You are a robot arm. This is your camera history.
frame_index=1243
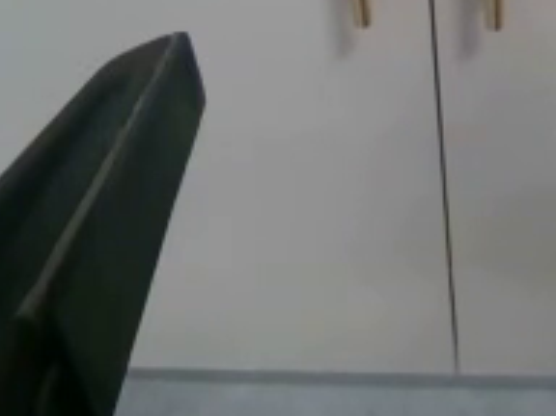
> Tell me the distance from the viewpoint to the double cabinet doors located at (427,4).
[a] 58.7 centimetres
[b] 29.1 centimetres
[a]
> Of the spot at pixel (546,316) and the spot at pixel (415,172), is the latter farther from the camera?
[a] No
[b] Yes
[a]
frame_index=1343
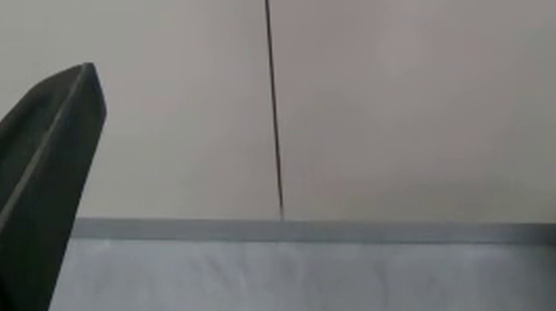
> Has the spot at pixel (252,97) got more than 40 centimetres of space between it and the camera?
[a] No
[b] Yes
[b]
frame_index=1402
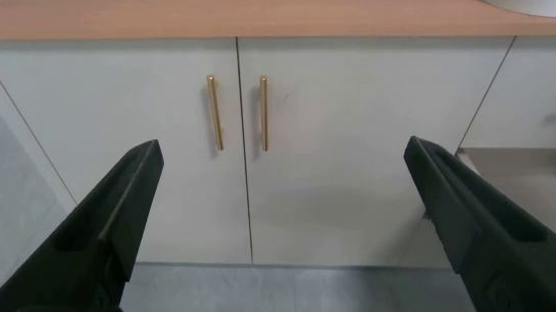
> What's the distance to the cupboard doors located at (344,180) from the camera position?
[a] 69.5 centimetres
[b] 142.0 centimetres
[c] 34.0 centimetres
[a]
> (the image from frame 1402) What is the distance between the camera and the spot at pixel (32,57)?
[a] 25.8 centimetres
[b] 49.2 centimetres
[b]
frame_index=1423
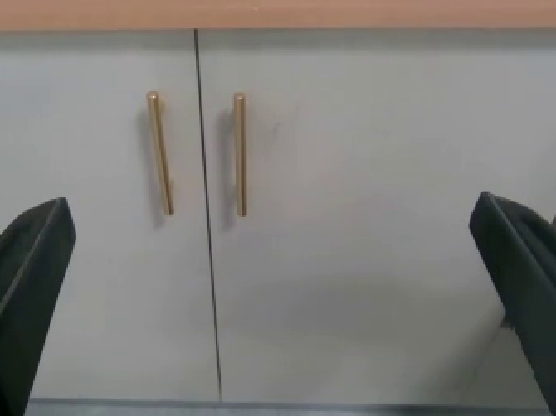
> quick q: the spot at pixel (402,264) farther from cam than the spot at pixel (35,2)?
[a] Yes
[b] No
[a]
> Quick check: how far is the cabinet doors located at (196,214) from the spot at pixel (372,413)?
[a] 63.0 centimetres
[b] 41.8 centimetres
[a]
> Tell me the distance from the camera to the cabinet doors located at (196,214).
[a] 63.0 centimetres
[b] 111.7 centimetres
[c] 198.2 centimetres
[a]
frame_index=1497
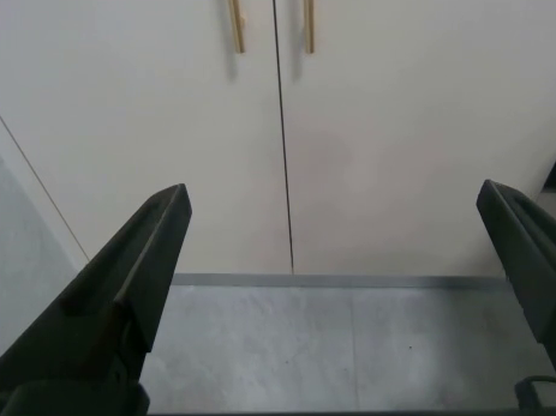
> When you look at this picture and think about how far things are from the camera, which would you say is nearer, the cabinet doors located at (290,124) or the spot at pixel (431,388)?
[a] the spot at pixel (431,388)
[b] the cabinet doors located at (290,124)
[b]
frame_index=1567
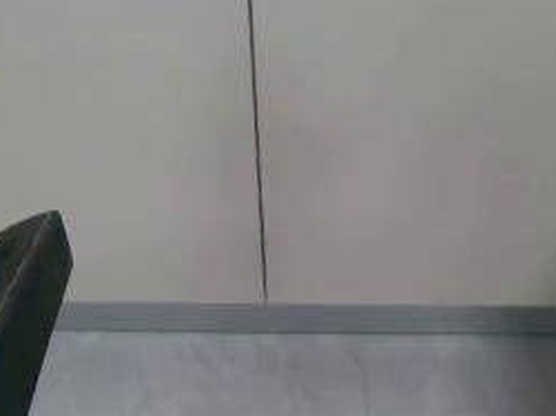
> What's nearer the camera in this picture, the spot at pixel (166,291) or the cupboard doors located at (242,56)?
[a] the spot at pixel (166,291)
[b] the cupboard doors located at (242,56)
[b]
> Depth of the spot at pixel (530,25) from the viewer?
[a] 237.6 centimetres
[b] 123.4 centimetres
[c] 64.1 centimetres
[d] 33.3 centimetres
[c]
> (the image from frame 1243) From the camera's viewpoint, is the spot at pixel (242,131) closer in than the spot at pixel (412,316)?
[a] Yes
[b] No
[a]
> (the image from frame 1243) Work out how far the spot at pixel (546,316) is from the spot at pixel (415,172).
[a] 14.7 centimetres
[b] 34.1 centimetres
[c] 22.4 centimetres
[c]
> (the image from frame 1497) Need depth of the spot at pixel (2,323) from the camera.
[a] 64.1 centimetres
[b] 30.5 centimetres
[a]
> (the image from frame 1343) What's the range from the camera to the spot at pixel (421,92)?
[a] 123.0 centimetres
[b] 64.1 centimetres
[b]
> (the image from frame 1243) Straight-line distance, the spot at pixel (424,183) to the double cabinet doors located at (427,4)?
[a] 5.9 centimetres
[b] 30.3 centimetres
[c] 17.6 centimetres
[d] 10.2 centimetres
[c]
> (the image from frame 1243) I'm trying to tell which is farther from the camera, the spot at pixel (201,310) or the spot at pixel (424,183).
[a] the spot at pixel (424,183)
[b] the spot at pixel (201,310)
[b]
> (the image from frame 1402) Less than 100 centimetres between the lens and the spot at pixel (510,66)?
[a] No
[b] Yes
[b]
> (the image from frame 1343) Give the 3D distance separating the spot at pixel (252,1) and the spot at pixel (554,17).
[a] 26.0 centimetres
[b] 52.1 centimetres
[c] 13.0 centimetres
[a]
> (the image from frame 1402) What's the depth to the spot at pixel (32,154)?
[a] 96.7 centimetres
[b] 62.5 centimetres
[b]
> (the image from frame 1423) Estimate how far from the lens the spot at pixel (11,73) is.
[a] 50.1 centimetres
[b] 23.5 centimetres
[a]
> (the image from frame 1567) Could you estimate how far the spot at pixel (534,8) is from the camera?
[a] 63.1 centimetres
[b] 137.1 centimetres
[a]
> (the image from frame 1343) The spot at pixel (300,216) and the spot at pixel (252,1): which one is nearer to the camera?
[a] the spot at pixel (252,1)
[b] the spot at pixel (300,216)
[a]
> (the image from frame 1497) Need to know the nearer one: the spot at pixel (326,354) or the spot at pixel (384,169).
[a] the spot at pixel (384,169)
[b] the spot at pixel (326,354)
[a]
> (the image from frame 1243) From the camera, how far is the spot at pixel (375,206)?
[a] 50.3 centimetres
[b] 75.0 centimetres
[b]
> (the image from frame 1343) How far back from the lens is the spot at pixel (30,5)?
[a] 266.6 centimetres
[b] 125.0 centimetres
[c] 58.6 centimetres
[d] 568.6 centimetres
[c]
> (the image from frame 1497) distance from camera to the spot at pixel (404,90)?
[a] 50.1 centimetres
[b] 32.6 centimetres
[a]
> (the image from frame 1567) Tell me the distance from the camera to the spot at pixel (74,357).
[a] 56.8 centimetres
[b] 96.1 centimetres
[b]
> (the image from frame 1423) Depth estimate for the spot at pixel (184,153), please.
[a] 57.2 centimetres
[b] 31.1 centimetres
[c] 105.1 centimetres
[a]
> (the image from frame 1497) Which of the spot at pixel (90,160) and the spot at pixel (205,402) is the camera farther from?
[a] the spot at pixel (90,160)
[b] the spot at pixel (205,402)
[b]
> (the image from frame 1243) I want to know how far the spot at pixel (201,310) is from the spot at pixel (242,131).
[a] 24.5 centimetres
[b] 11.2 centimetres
[a]
